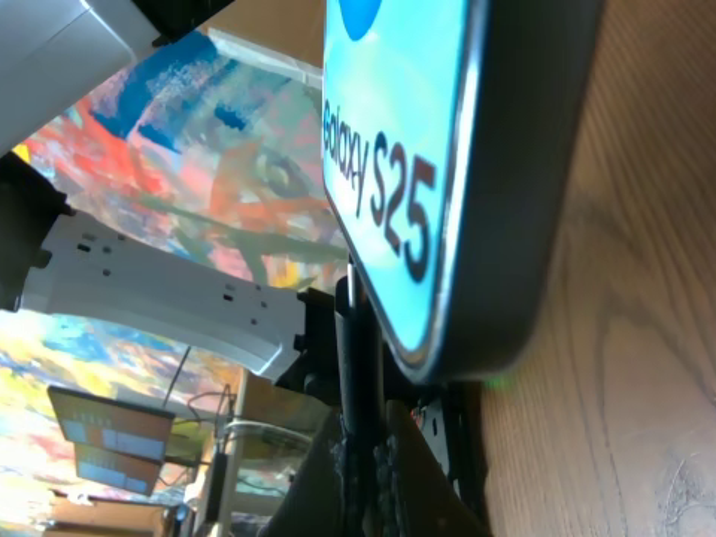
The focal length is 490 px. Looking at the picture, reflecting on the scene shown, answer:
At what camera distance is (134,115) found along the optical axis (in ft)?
2.967

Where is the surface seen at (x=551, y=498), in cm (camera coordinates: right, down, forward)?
(12.7, 15.2, 31.9)

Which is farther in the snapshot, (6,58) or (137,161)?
(137,161)

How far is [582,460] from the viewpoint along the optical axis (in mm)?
303

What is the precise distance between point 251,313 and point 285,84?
606 mm

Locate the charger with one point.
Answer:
(354, 358)

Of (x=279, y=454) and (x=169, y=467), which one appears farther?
(x=169, y=467)

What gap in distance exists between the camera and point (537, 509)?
326 mm

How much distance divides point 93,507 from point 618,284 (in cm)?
359.9

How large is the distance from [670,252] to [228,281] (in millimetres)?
303

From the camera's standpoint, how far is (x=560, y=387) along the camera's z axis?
0.336 m

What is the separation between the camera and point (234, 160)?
0.984m

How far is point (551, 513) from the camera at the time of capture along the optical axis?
31.6cm

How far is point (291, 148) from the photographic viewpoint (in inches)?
37.85

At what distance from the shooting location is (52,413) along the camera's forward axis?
80.18 inches

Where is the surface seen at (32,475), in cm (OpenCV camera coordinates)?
(-179.4, 113.7, 262.1)

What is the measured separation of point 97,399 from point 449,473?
4.697ft

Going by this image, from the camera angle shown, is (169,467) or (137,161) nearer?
(137,161)
